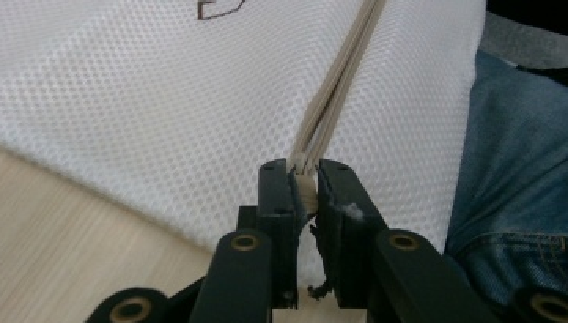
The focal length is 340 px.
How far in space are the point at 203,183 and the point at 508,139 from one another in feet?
0.77

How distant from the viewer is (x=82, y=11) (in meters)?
0.19

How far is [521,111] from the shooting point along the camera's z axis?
265 millimetres

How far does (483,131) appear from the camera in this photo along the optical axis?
0.885 feet

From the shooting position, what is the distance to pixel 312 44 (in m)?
0.21

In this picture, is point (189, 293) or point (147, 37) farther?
point (147, 37)

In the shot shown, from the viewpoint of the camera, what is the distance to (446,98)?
19.5 cm

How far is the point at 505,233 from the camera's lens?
0.781ft

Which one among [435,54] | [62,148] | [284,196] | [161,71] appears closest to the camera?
[284,196]

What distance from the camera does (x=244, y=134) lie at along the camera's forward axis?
0.559 ft

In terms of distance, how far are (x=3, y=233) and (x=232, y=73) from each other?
12.6 centimetres

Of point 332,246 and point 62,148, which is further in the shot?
point 62,148

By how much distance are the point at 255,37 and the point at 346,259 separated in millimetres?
161

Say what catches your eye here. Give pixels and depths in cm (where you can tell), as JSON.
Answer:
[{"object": "cloth", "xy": [139, 93], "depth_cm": 17.1}, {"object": "band", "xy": [339, 85]}]

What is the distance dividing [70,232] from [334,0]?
0.20 m

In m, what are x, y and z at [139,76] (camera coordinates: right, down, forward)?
(-0.075, -0.044, 0.176)

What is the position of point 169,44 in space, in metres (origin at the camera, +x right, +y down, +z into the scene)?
(-0.064, -0.065, 0.189)

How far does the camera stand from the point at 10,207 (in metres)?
0.14
